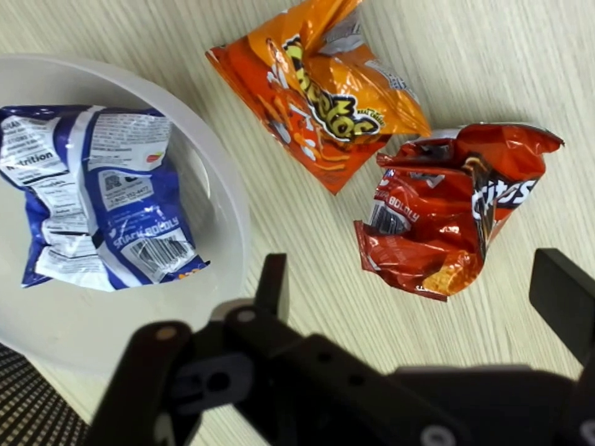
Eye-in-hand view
The direct distance between the blue snack bag at pixel (94,197) and the orange foil bag at pixel (330,98) works out to 154 mm.
From the viewpoint of this photo, the blue snack bag at pixel (94,197) is 280 mm away.
For the crumpled red foil bag at pixel (445,210) versus the spot at pixel (290,214), closer to the camera is the crumpled red foil bag at pixel (445,210).
The spot at pixel (470,133) lies at roughly 234 mm from the camera.
Of the pair the orange foil bag at pixel (330,98) and the spot at pixel (522,411), the one farther out is the orange foil bag at pixel (330,98).
The round translucent plastic bowl at pixel (226,186) has a depth from the camera of 231 mm.
For the spot at pixel (142,218) versus the spot at pixel (255,312), closer to the camera is the spot at pixel (255,312).
